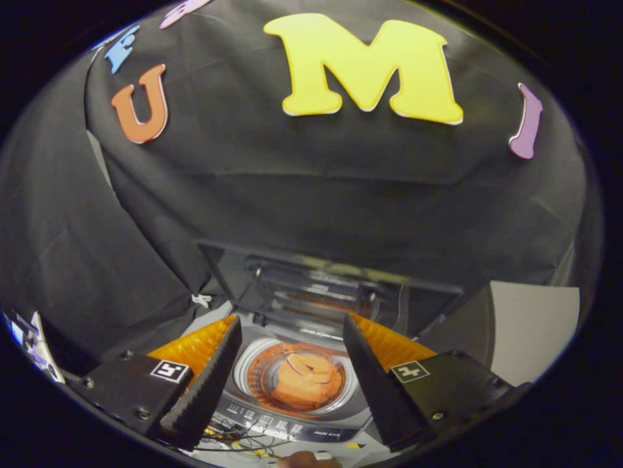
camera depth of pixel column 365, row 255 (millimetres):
680
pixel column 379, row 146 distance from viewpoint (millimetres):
399
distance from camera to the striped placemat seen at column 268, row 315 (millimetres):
not in view
